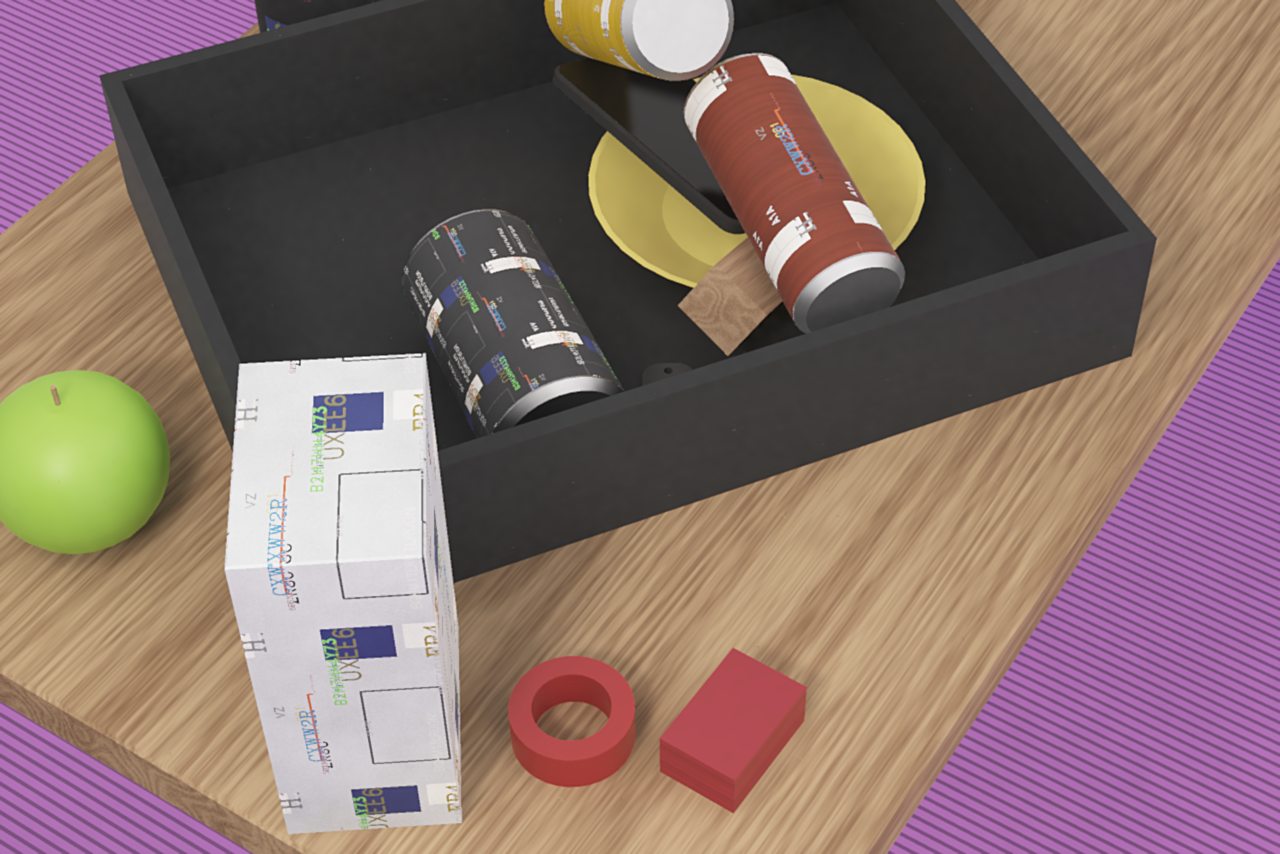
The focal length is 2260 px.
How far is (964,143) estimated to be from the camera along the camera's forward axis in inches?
44.34

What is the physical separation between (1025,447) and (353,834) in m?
0.35

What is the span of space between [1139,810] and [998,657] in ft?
3.57

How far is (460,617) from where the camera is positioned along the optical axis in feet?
3.12

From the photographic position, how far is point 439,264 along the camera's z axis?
100.5 centimetres

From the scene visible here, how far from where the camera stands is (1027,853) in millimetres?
1931

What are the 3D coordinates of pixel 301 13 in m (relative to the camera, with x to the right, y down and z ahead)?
(-0.170, -0.208, 1.136)

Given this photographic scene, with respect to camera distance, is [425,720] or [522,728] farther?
[522,728]

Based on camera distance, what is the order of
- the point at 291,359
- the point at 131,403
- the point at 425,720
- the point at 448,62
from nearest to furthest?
the point at 425,720 < the point at 131,403 < the point at 291,359 < the point at 448,62

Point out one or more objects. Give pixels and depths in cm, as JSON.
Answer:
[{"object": "can", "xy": [792, 193], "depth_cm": 98.3}]

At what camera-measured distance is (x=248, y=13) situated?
2726 millimetres

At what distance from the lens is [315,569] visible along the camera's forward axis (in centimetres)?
76.1

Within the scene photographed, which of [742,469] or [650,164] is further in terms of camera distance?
[650,164]

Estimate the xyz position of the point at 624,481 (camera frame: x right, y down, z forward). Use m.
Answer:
(-0.007, 0.023, 0.961)

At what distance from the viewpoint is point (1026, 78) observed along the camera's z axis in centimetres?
118.4

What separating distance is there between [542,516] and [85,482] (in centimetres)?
18.9

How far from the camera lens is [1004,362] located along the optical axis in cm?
101.1

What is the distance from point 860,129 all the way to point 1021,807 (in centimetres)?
98.7
